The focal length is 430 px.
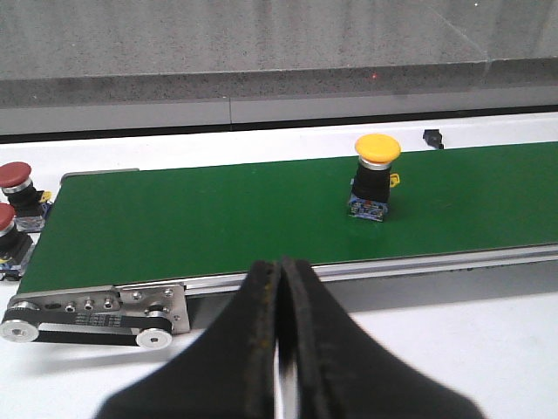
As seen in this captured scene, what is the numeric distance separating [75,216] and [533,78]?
2.097 feet

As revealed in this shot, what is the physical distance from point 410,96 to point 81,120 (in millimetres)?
480

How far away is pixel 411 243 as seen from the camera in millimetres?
374

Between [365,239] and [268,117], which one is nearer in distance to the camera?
[365,239]

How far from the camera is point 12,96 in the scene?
57.2cm

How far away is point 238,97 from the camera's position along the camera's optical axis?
60.9 centimetres

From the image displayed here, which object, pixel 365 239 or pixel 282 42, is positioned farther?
pixel 282 42

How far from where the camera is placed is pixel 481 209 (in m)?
0.409

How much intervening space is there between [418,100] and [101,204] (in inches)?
18.72

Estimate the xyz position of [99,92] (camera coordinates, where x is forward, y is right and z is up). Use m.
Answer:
(0.581, -0.243, 0.131)

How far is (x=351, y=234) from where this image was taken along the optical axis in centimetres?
38.3

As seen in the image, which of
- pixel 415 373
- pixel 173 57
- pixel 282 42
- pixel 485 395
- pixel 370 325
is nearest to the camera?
pixel 415 373

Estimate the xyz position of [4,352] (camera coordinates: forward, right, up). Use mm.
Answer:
(369, -236, -139)

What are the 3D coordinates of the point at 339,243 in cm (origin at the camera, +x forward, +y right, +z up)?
(37.4, 5.2, -4.7)

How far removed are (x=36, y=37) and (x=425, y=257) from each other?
2.130ft

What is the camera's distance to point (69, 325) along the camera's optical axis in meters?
0.340

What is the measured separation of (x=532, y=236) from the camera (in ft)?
1.254

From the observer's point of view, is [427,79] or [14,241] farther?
[427,79]

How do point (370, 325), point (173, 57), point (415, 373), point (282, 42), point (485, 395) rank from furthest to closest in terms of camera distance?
1. point (282, 42)
2. point (173, 57)
3. point (370, 325)
4. point (485, 395)
5. point (415, 373)

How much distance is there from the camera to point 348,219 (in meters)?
0.398

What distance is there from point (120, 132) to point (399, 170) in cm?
40.6

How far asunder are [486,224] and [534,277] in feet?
0.317

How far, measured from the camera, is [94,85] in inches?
22.55
